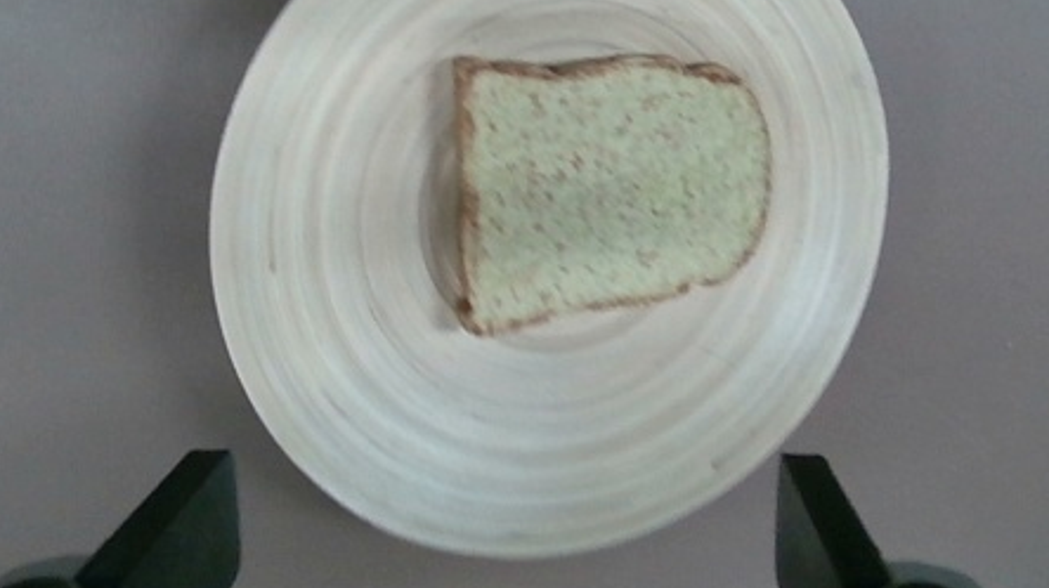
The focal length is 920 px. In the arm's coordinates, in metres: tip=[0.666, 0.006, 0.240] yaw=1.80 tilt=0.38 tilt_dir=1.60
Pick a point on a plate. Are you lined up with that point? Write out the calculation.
Plate: at (565, 435)
Where the gripper would land: (342, 239)
Offset right in the picture ≈ 0.096 m
Offset up in the picture ≈ -0.105 m
Picture right, in the arm's axes = (cos(yaw), sin(yaw)) = (cos(1.80), sin(1.80)) = (-0.227, 0.974)
Picture up, in the arm's axes = (-sin(yaw), cos(yaw)) = (-0.974, -0.227)
Move = offset right × picture right + offset up × picture up = 0.096 × (-0.227, 0.974) + (-0.105) × (-0.974, -0.227) = (0.080, 0.117) m
Goal = tip + move = (0.666, 0.006) + (0.080, 0.117) = (0.746, 0.123) m
Distance to move = √(0.080² + 0.117²) = 0.142 m
Lined up (within 0.02 m)? 0.142 ≥ 0.02, so no
